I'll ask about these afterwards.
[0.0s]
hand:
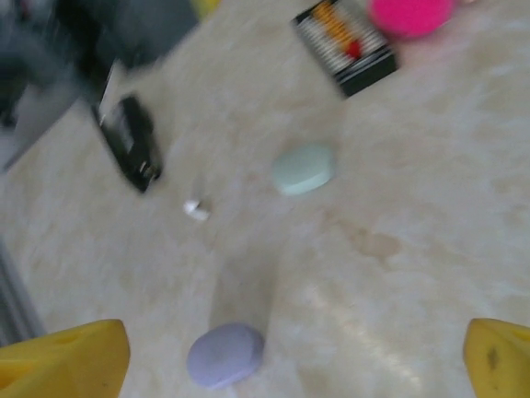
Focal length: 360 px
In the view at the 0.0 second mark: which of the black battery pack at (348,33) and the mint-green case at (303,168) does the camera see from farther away The black battery pack is further.
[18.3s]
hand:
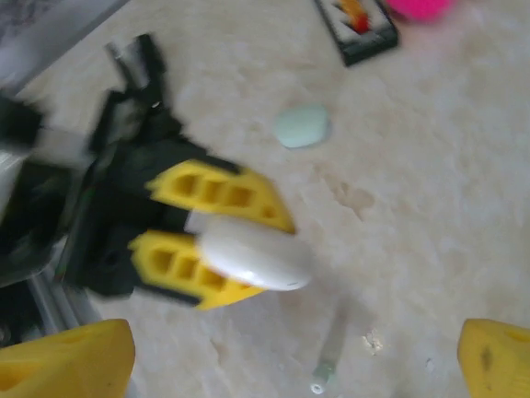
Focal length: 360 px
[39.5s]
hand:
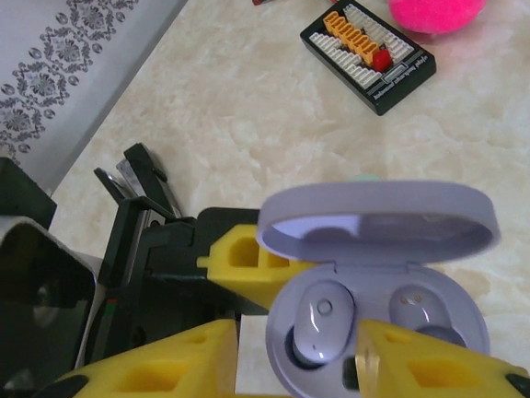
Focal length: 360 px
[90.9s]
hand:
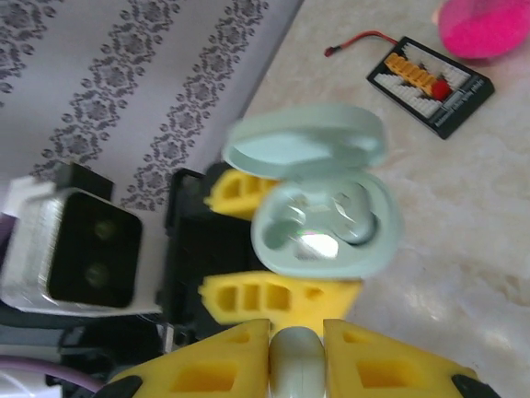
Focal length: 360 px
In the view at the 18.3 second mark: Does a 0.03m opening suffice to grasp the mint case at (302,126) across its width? no
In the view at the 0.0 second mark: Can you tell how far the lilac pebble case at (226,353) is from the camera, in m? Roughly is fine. 0.27m from the camera.
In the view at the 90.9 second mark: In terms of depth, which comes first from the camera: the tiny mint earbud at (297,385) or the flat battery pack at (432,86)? It looks like the tiny mint earbud is nearer.
